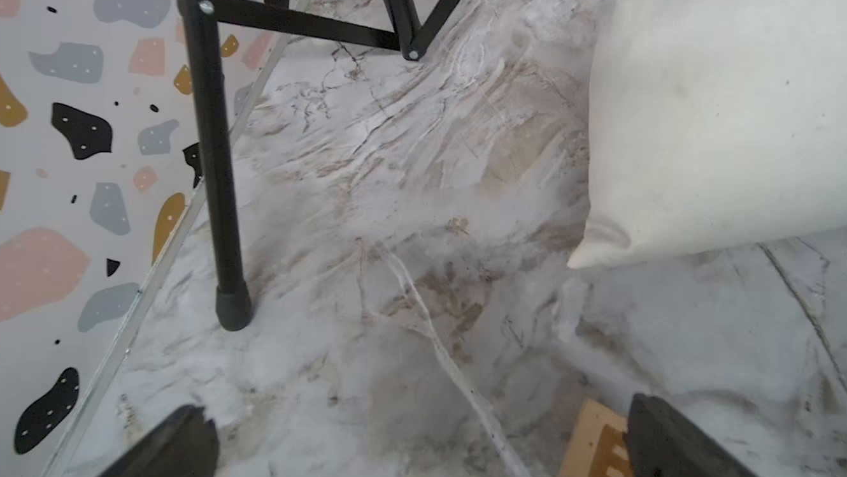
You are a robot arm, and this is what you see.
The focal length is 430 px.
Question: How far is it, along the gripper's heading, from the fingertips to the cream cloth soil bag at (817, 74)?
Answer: About 65 millimetres.

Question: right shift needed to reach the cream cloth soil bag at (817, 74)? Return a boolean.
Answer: true

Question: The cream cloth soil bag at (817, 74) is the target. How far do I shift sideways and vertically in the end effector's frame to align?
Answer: 118 millimetres right, 56 millimetres up.

